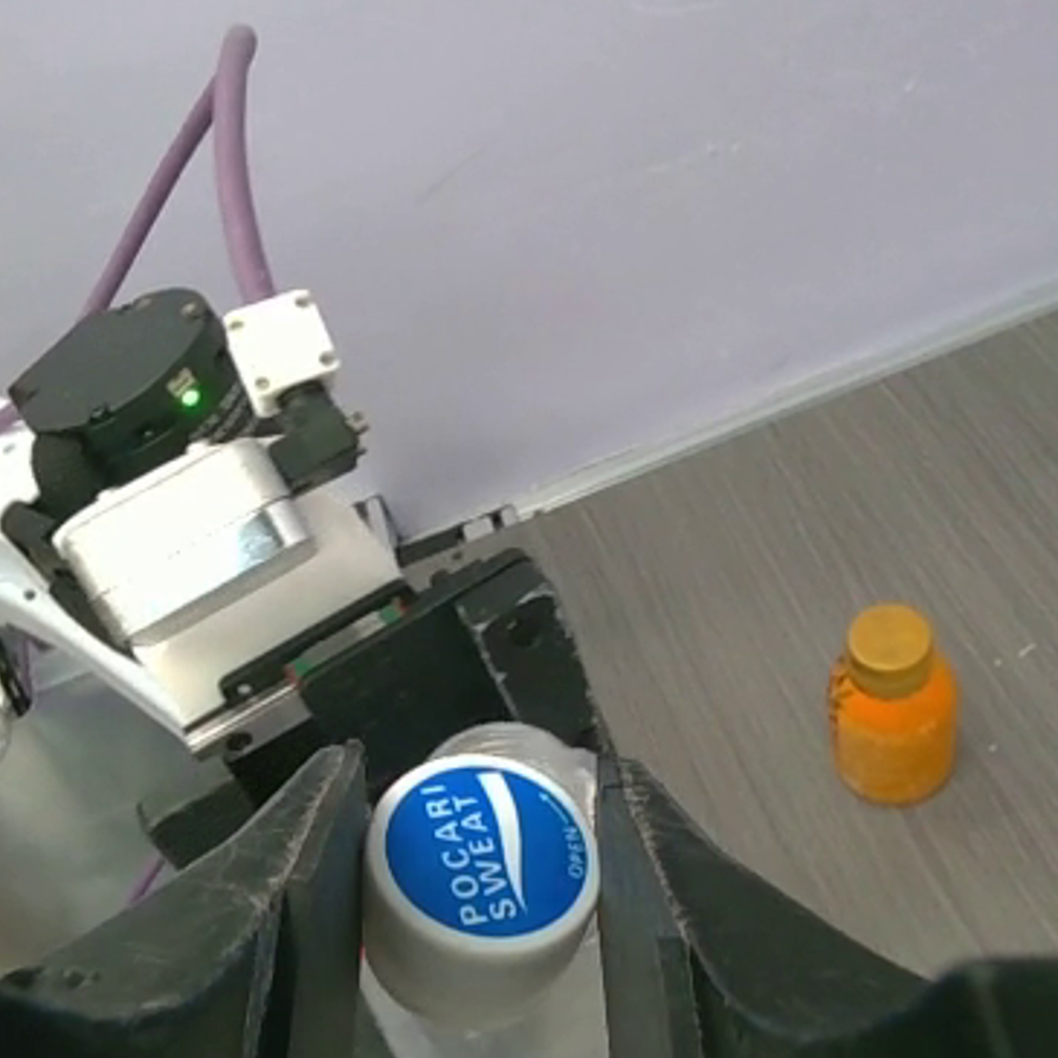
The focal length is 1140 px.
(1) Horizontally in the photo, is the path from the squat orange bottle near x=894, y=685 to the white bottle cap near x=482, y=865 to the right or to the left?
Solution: left
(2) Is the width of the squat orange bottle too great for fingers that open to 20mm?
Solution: yes
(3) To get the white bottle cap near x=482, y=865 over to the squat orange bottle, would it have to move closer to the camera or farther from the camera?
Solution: farther
